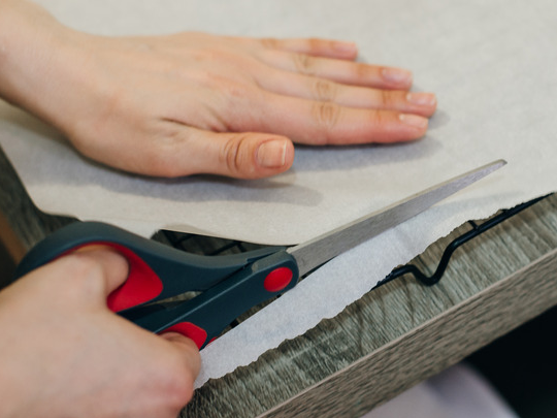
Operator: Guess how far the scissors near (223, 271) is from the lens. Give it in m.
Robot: 0.385 m.
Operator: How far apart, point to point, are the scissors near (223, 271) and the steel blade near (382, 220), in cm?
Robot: 7.3 cm.
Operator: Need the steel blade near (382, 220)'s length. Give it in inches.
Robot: 3.9 in.
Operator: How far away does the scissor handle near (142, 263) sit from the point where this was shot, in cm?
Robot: 36.7 cm.
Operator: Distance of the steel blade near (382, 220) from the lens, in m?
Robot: 0.413 m.
